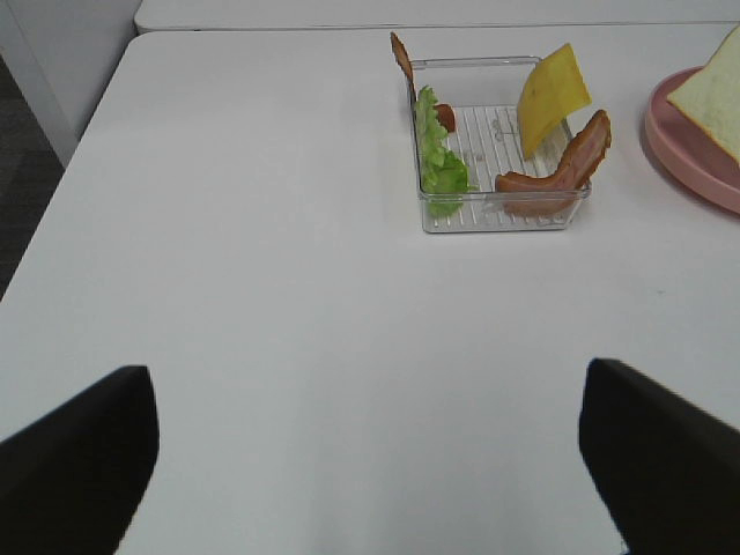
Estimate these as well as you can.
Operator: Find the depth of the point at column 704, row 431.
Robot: It's about 8.8cm away.
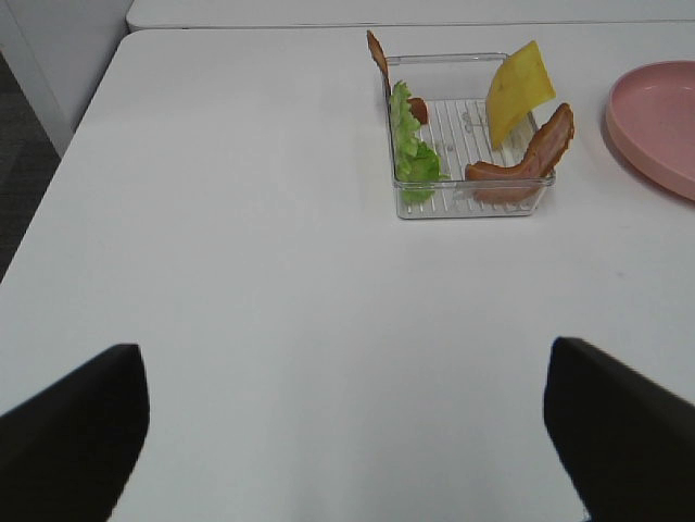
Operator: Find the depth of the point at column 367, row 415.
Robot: It's about 35.9cm away.
